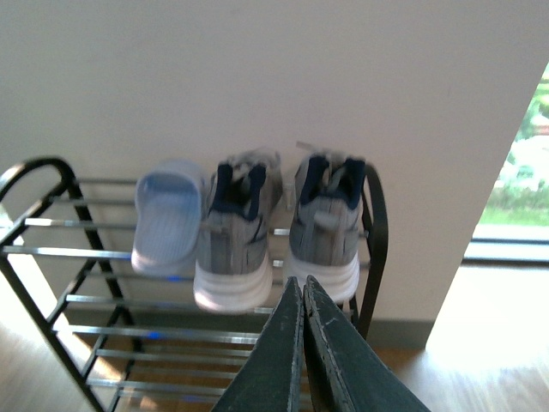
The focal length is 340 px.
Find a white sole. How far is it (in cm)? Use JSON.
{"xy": [224, 293], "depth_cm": 31.5}
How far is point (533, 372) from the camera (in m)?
0.784
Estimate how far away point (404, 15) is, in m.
0.414
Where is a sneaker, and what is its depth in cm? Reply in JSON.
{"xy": [233, 275], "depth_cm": 30.7}
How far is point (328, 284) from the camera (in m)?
0.322
